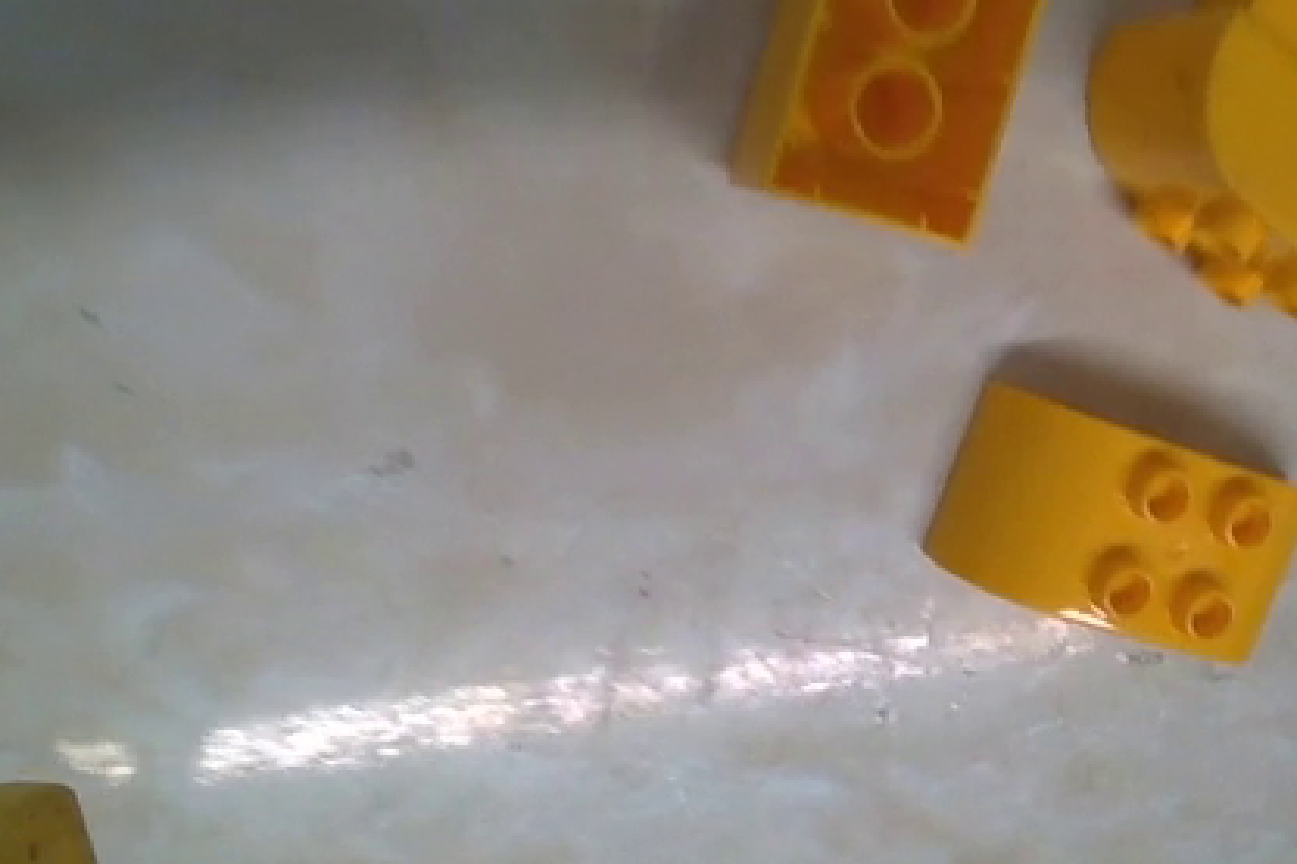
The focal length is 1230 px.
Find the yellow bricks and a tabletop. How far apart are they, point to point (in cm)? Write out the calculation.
Yellow bricks: pixel (1127, 525), depth ≈ 19.2 cm
Tabletop: pixel (341, 432), depth ≈ 18.2 cm
Difference across the image ≈ 12.1 cm
Depth difference = 19.2 - 18.2 = 1.0 cm
Distance = √(difference across the image² + depth difference²) = √(12.1² + 1.0²) = 12.1 cm
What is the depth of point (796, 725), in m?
0.21
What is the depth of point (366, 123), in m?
0.17
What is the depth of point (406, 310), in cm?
18.0
